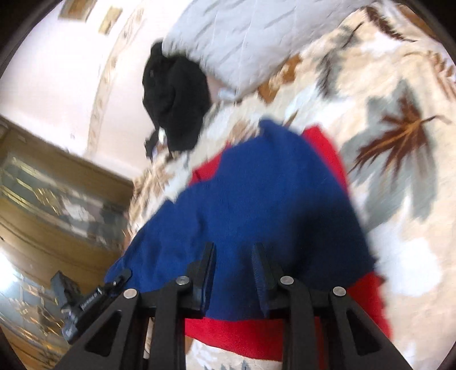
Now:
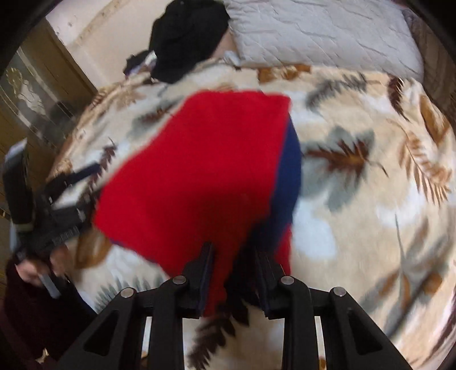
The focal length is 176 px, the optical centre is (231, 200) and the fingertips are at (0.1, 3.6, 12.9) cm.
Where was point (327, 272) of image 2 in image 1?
[435, 302]
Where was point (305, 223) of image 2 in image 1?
[396, 252]
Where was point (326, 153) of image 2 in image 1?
[381, 141]
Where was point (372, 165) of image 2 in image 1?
[431, 121]
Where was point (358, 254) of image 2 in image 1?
out of view
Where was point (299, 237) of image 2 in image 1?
[394, 275]
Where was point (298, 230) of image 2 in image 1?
[391, 267]
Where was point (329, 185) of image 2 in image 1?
[407, 185]
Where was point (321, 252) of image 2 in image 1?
[425, 283]
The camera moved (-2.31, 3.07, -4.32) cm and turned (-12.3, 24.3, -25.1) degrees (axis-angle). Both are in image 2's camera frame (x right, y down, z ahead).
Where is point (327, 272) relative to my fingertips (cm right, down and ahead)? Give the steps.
Same point in image 1: (435, 302)
Lens distortion: too large to triangulate
Depth by eye ≈ 13.8 cm
Right of the camera ≈ 9.1 cm
Down from the camera ≈ 6.8 cm
Offset = (right, down, depth) − fingertips = (9.1, 6.8, 13.8) − (0.1, 3.6, 12.9) = (9.0, 3.2, 0.9) cm
Would closing now pinch that exact spot? no
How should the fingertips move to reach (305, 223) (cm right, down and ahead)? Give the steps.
Same point in image 1: (396, 252)
Lens distortion: too large to triangulate
Depth by eye ≈ 16.6 cm
Right of the camera ≈ 7.5 cm
Down from the camera ≈ 2.3 cm
Offset = (right, down, depth) − fingertips = (7.5, 2.3, 16.6) − (0.1, 3.6, 12.9) = (7.4, -1.3, 3.7) cm
Would closing now pinch that exact spot? no
